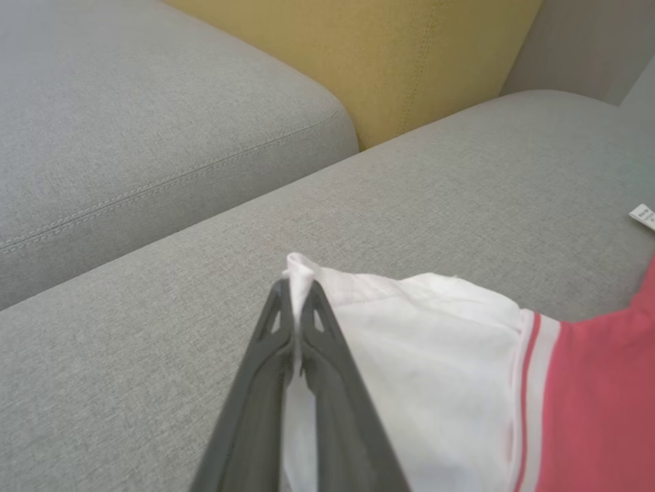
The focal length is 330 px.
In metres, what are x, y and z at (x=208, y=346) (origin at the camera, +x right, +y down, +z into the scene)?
(-0.066, 0.056, 0.177)

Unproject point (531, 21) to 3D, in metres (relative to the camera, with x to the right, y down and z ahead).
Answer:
(0.327, -0.360, 0.564)

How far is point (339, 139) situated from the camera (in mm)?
495

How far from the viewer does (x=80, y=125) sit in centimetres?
34.8

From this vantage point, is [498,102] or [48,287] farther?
[498,102]

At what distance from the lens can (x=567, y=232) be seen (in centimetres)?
26.4

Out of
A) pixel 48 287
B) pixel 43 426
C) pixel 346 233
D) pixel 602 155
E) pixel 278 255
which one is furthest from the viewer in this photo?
pixel 602 155

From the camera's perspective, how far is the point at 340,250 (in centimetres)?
23.6

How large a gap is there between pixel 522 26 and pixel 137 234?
64.2 cm

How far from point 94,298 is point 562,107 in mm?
580

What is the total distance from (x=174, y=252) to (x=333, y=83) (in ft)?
1.444

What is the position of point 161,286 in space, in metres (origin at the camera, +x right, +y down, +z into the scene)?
(-0.109, 0.027, 0.209)

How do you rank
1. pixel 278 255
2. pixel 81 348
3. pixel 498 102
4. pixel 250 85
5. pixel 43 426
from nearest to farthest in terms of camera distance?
1. pixel 43 426
2. pixel 81 348
3. pixel 278 255
4. pixel 250 85
5. pixel 498 102

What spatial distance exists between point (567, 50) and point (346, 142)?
1.382ft

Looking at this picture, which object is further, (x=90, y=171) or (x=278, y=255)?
(x=90, y=171)

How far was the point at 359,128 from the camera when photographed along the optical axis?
1.888 feet

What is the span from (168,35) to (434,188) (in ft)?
1.746

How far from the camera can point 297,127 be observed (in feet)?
1.445

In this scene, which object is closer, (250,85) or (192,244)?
(192,244)

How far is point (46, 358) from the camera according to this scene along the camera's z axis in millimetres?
168

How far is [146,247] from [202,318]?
104 mm

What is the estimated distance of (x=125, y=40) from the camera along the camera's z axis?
20.22 inches

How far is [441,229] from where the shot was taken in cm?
25.7
